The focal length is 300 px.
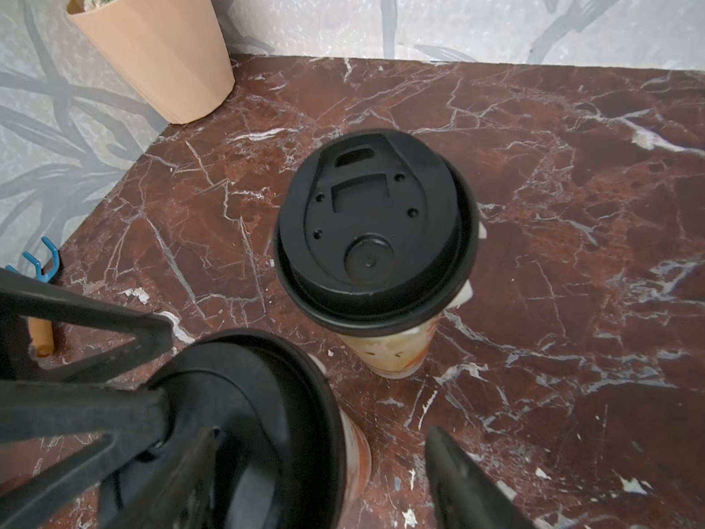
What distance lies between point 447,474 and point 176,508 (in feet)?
0.217

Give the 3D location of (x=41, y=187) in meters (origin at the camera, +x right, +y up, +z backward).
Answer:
(-0.519, 0.121, -0.447)

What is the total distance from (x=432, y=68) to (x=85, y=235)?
583 millimetres

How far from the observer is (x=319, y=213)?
0.423 ft

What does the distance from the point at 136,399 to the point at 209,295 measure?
27.2 cm

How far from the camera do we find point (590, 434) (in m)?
0.233

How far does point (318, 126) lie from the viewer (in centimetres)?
44.7

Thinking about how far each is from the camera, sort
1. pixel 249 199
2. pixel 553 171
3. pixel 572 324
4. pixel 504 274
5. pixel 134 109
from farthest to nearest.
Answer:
pixel 134 109 → pixel 249 199 → pixel 553 171 → pixel 504 274 → pixel 572 324

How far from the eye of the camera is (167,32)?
40.3 centimetres

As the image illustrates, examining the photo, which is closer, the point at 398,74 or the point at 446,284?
the point at 446,284

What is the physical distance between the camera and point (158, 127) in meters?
0.549

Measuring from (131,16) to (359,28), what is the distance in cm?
32.8

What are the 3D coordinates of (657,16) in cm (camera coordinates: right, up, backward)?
(32.0, 24.5, -36.7)

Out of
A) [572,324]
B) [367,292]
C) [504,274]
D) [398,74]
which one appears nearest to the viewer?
[367,292]

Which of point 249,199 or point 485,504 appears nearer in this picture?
point 485,504

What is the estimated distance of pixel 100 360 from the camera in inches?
5.01

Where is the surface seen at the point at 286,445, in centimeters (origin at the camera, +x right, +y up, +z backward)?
(-2.2, -5.4, -9.5)

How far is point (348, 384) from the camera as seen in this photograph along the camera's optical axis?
0.897 ft

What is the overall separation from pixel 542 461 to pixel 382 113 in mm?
392

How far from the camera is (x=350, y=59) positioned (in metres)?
0.508

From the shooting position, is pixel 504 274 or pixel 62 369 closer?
pixel 62 369

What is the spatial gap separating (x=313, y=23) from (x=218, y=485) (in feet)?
2.029

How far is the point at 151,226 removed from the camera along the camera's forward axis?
419 millimetres
